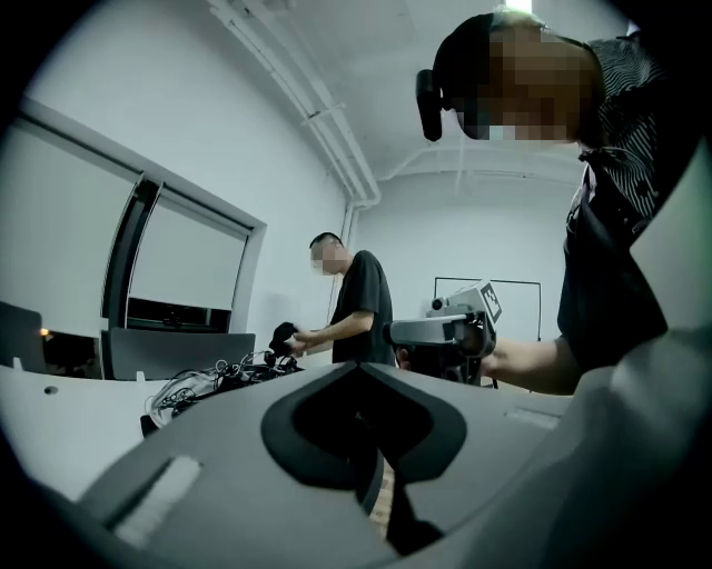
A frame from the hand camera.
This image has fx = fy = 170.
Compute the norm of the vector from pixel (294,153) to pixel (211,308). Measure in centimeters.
152.3 cm
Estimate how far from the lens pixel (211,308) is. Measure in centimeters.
95.6 cm
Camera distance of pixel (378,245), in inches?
93.3 in
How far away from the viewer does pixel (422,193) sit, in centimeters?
233.0 cm
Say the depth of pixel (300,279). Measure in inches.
61.0 in
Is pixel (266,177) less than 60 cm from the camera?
no
